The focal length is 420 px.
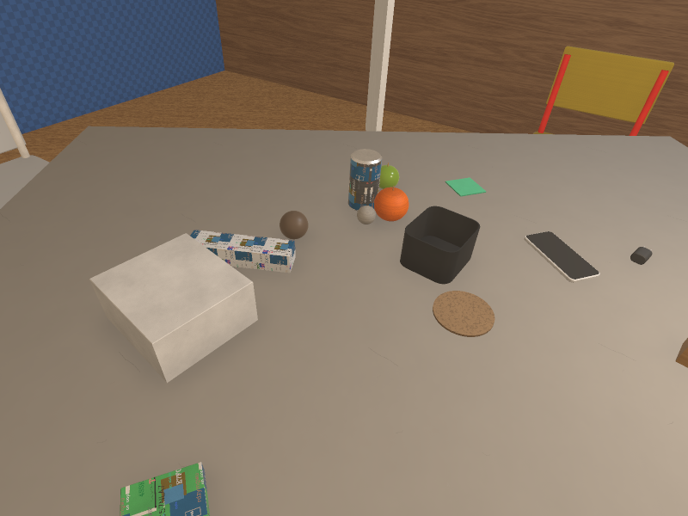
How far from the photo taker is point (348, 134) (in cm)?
125.0

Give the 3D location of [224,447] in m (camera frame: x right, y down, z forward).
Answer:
(-0.145, 0.230, 0.508)

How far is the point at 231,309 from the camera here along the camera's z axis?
607mm

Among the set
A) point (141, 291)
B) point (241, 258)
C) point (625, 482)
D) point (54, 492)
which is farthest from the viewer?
point (241, 258)

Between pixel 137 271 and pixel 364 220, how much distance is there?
43.8 cm

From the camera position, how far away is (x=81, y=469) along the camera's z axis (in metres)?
0.482

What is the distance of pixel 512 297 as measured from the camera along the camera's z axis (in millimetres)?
735

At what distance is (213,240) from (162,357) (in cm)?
26.9

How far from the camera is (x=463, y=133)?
4.236 ft

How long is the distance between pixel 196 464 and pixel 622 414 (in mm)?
550

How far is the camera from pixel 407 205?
0.872 m

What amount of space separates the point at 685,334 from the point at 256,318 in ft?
2.286

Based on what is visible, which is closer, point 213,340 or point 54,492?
point 54,492

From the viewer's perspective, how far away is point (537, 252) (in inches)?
32.87

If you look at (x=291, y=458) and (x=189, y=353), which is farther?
(x=189, y=353)

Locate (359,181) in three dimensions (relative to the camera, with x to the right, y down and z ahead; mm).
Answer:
(32, -160, 877)

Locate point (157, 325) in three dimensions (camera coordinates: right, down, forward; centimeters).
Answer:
(-24.2, 8.8, 54.4)

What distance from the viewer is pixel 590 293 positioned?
75.0cm

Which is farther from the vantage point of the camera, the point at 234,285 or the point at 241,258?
the point at 241,258

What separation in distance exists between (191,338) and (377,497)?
30.9cm

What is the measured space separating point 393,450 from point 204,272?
0.363 m

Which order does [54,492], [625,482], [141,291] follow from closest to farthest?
[54,492], [625,482], [141,291]

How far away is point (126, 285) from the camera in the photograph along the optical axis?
1.966 feet
